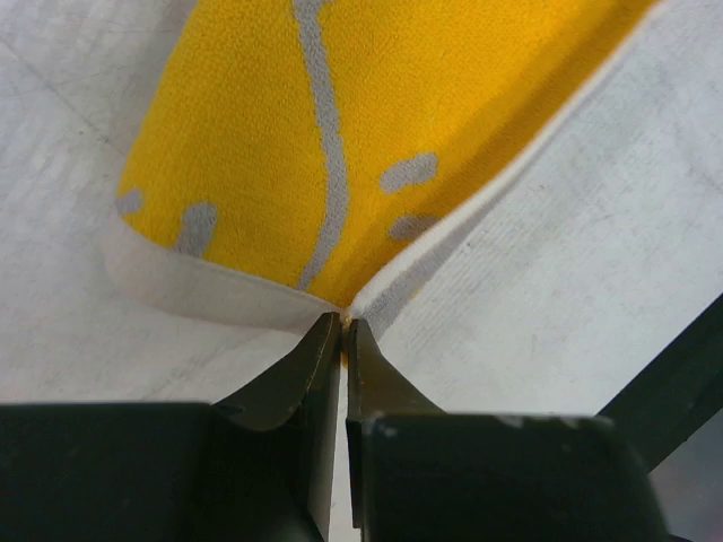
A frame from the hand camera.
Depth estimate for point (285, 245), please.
14.7 cm
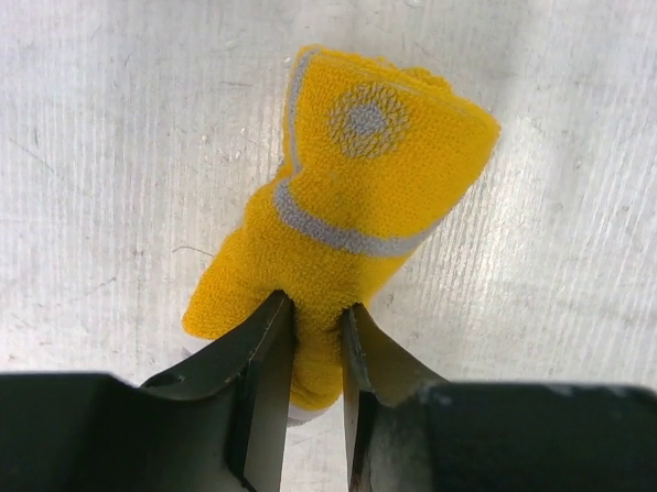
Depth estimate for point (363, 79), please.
10.8 cm
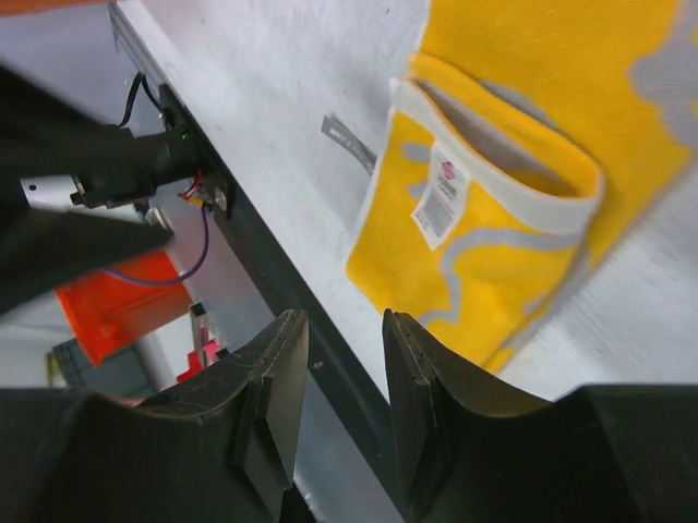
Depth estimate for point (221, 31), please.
37.7 cm
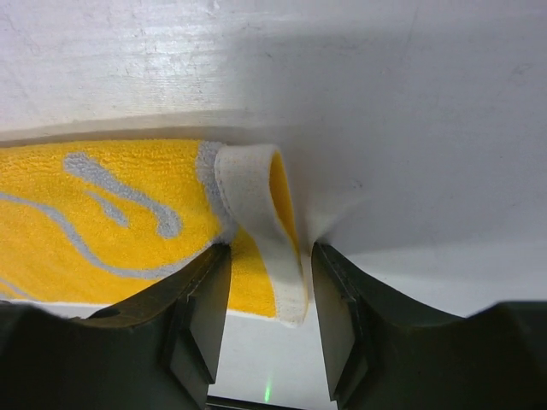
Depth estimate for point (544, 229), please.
12.1 cm
